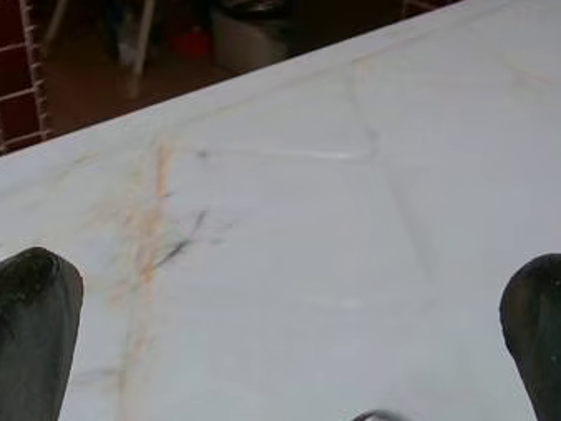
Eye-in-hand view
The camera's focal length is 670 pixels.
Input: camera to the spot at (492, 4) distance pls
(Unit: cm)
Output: I'd say 57.6cm.
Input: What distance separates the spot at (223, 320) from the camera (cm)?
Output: It's 23.5cm away.
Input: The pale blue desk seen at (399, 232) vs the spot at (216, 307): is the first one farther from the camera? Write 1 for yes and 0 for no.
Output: 1
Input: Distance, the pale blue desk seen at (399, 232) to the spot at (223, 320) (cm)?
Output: They're about 9.3cm apart.
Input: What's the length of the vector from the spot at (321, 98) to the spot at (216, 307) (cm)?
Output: ~19.1cm
